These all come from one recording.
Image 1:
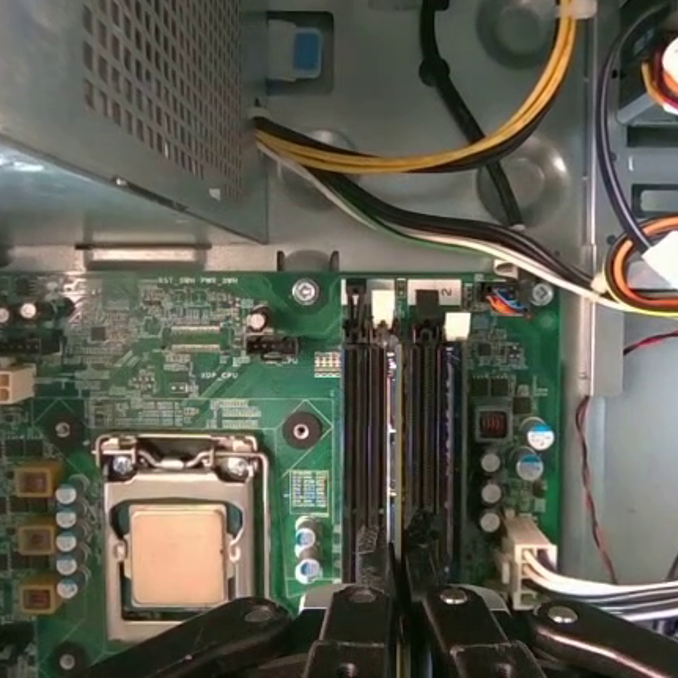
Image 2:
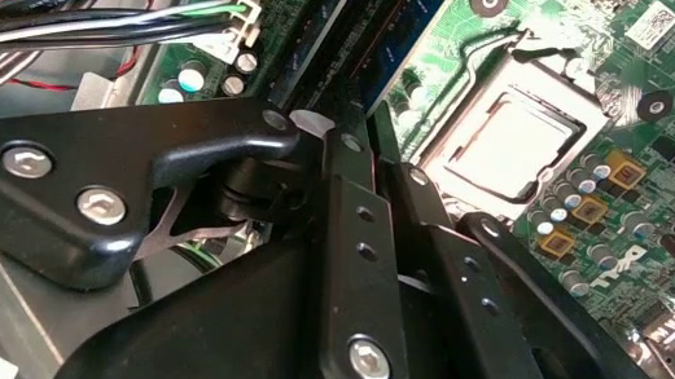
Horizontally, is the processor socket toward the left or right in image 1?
left
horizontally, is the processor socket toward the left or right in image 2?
right
